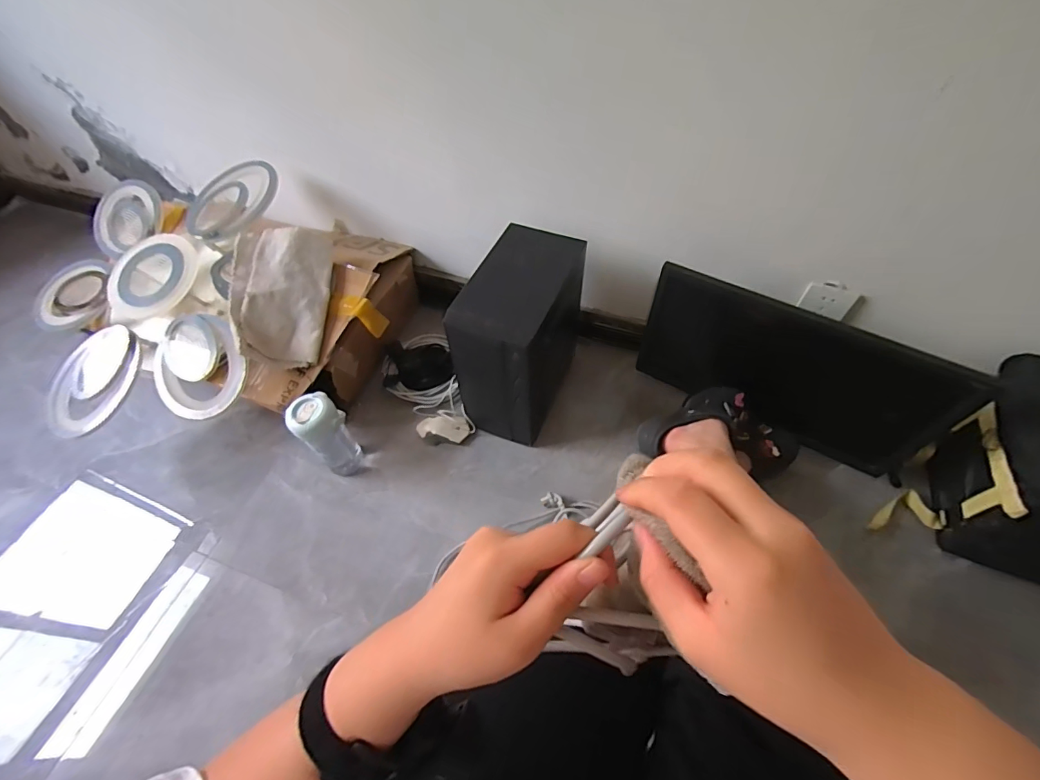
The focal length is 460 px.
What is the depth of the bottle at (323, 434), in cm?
94.2
